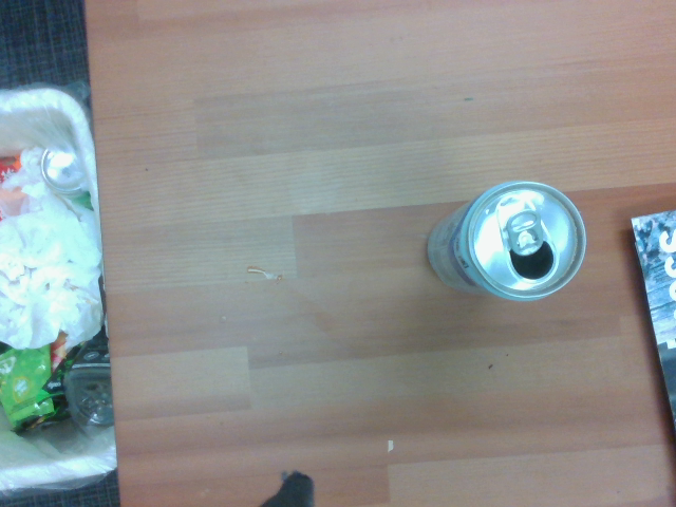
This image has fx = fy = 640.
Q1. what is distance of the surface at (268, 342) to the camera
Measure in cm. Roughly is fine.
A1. 43 centimeters.

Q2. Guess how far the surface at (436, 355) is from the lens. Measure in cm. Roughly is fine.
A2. 43 centimeters.

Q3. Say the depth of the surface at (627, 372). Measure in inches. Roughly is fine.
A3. 17 inches.

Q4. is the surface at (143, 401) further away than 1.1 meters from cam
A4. No.

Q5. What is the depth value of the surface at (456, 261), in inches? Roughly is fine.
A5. 12 inches.

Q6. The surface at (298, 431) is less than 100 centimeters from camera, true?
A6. Yes.

